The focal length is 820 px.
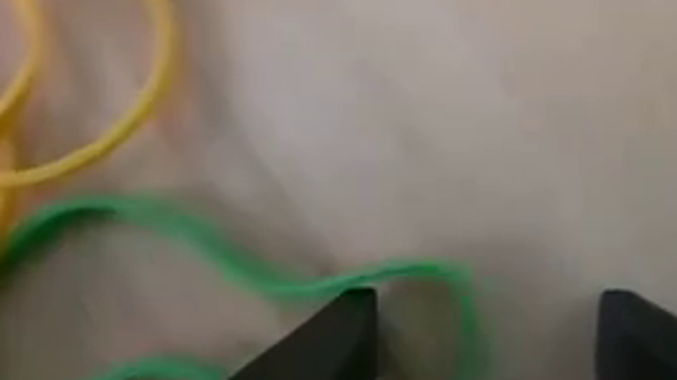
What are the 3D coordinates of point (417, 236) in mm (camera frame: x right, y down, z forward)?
(11, 6, 114)

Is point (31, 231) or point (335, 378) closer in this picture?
point (335, 378)

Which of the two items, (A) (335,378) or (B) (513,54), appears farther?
(B) (513,54)

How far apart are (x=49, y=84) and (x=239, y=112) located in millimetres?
28

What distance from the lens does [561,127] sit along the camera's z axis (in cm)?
11.4

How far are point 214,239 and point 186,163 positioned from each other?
12 millimetres

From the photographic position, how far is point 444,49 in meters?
0.118

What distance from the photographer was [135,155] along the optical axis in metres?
0.120

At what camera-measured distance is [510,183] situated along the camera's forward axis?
113 mm

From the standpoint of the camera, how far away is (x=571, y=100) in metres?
0.114

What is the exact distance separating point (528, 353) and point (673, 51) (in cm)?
4.8

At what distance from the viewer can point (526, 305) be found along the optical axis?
0.362ft

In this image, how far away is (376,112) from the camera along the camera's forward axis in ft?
0.385

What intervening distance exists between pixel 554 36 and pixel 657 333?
4.8 centimetres

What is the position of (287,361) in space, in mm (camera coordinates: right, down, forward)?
(-5, 17, 83)

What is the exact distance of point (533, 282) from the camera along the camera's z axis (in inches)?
4.36
